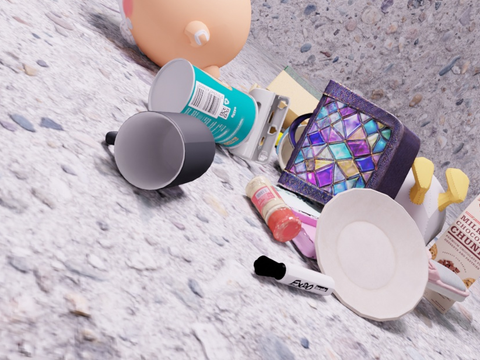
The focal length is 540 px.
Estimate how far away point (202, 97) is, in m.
0.799
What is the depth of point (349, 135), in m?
0.874
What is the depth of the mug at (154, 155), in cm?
61.6
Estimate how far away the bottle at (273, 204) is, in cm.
75.3
